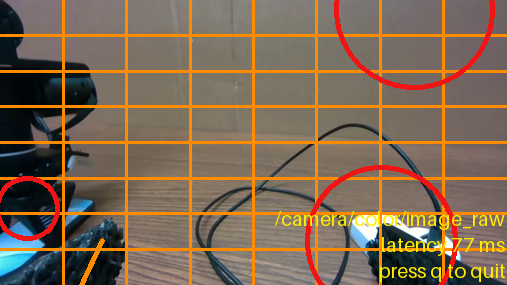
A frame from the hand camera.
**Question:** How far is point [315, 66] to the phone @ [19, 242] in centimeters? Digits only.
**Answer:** 57.0

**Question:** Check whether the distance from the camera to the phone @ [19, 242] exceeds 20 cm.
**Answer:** yes

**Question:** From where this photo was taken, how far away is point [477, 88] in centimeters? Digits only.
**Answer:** 51.2

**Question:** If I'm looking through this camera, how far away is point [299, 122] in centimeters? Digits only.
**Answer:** 61.7

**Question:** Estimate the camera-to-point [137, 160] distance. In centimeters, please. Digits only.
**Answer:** 53.3

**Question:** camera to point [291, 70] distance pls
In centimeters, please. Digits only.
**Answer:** 57.4

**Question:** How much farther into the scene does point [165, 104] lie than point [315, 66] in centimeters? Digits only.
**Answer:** 11.4

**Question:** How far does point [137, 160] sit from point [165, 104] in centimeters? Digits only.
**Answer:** 19.5

